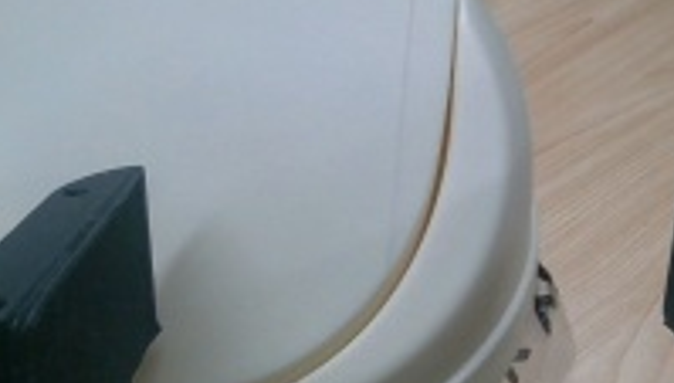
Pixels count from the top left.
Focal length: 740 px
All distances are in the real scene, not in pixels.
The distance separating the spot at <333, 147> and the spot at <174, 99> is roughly twenty-seven millimetres.
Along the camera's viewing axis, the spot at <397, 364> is one hundred five millimetres out.
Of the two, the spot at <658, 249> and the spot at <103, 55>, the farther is the spot at <658, 249>.
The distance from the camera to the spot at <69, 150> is one hundred ten millimetres.
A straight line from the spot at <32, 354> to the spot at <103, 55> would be sixty-eight millimetres long.
